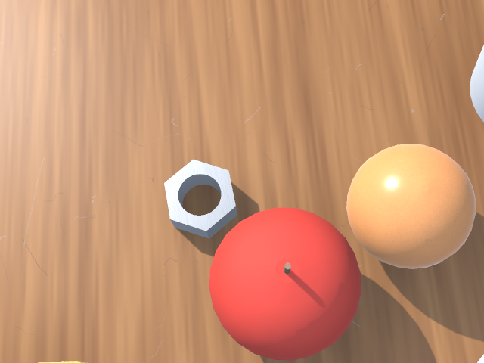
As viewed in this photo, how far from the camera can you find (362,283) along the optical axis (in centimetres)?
30.5

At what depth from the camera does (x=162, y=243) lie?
314 millimetres

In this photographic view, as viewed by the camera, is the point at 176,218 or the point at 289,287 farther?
the point at 176,218

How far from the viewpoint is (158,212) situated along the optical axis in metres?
0.319

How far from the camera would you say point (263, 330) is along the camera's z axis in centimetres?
24.9

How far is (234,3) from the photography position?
1.164 feet

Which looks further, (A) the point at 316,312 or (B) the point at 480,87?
(B) the point at 480,87

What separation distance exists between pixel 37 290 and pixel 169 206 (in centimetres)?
7.8

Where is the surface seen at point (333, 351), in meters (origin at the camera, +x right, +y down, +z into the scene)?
(0.043, 0.080, 0.295)

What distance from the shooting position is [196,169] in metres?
0.307

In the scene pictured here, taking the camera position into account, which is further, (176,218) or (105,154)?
(105,154)

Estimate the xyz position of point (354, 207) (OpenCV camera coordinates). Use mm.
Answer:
(50, 12, 277)

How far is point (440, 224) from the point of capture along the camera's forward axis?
0.259 meters

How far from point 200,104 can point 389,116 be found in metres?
0.100

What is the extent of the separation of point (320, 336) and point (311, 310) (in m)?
0.013

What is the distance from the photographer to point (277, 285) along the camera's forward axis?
0.805ft

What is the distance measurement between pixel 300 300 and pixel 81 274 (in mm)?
122

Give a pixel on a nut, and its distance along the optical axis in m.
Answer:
(191,180), 0.312 m
